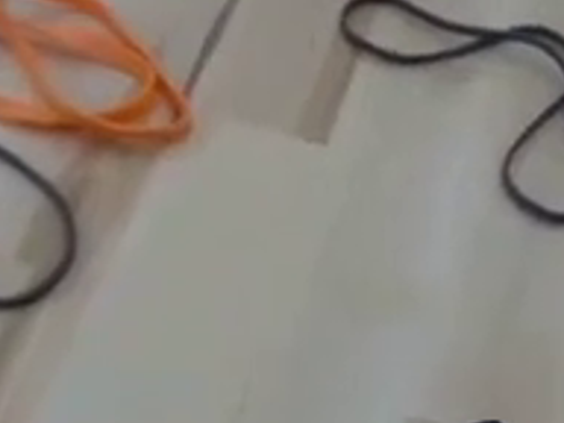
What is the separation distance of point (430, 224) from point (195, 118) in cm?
7.8

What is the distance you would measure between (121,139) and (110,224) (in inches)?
1.17

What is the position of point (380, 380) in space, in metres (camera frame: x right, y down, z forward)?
(0.026, 0.045, 0.255)

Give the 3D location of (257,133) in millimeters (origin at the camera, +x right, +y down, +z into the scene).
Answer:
(-6, -23, 303)

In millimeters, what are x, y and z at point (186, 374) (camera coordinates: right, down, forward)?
(-23, 42, 258)

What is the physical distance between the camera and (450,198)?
0.289 metres

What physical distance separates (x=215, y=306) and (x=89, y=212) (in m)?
0.045

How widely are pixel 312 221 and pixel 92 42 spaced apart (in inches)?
3.61

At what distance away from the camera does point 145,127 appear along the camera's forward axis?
29.8 centimetres

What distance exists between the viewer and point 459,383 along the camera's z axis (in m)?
0.254

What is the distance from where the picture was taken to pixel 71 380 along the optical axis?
0.844 feet

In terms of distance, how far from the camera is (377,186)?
0.956 feet

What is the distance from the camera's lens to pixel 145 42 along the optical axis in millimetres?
324

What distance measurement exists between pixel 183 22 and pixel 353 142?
0.228ft

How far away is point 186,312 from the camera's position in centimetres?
26.8

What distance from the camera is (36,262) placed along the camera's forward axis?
10.93 inches

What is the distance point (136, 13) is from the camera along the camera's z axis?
0.331m

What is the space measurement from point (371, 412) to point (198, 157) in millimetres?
95
